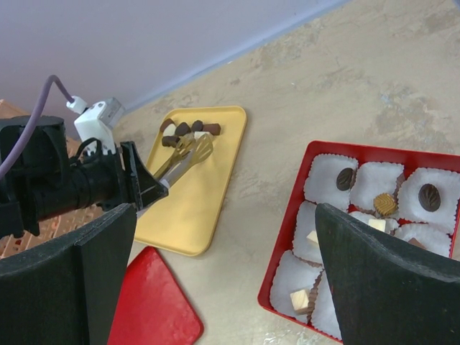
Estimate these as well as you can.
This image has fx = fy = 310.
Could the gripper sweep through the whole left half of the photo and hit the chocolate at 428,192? no
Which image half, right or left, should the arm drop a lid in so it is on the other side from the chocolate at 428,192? left
